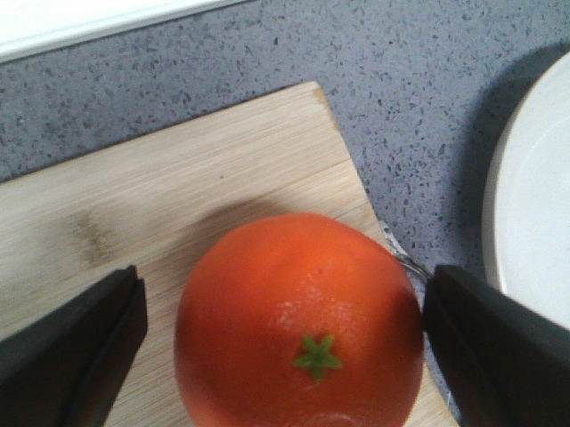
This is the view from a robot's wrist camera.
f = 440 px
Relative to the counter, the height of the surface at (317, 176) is 16 mm.
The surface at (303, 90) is 16 mm above the counter.
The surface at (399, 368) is 77 mm above the counter.
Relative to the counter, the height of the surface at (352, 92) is 0 mm.
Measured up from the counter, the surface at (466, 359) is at 91 mm.
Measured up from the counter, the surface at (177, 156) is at 16 mm.
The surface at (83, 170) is 15 mm above the counter.
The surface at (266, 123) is 16 mm above the counter.
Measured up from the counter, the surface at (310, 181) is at 16 mm.
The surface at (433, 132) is 0 mm above the counter.
